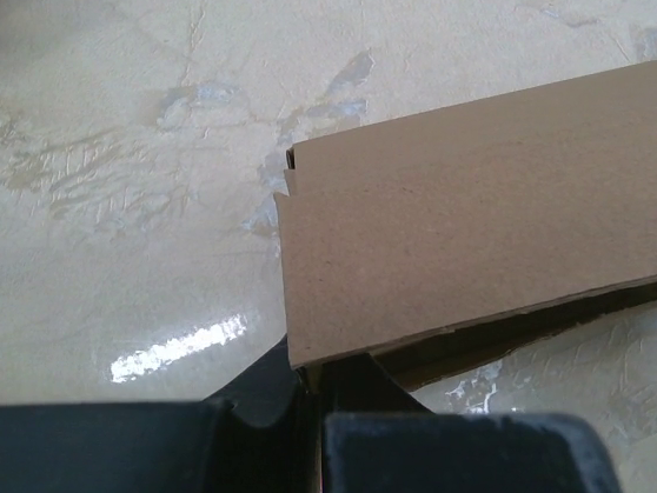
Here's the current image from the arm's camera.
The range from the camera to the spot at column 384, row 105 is 24.2 cm.
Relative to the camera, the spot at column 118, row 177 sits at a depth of 24.1 cm.
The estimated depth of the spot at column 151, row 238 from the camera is 23.3 cm.
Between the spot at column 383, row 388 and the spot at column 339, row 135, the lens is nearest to the spot at column 383, row 388.
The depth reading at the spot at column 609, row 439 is 20.1 cm.
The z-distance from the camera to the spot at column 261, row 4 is 25.9 cm.
